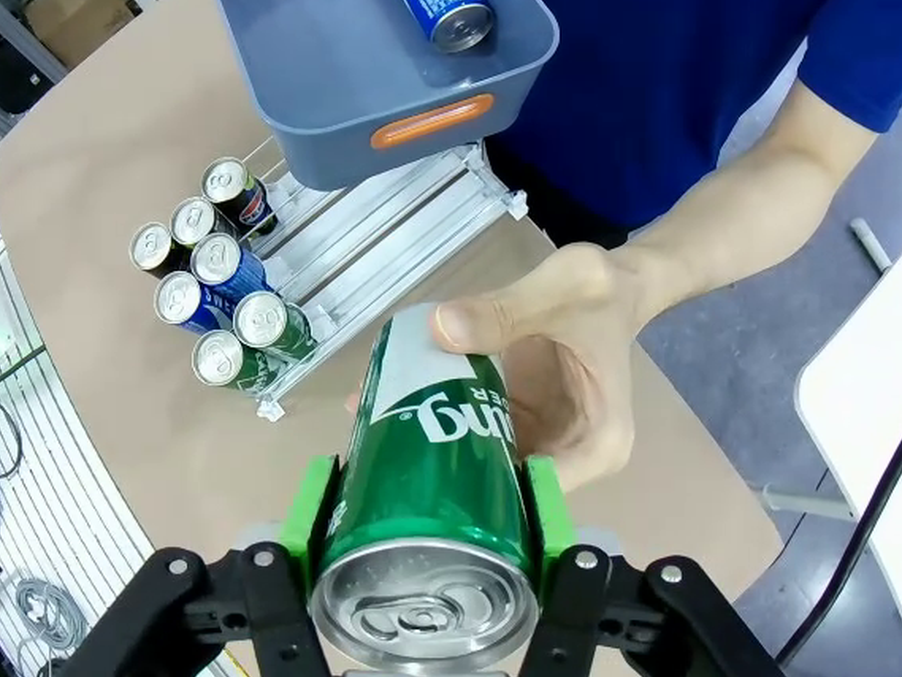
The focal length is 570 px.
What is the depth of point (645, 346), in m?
1.48
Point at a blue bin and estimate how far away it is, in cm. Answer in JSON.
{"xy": [359, 97], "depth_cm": 39.3}
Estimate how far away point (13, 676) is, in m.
0.72
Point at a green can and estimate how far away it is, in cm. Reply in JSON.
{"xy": [270, 324], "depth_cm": 50.5}
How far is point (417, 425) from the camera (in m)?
0.13
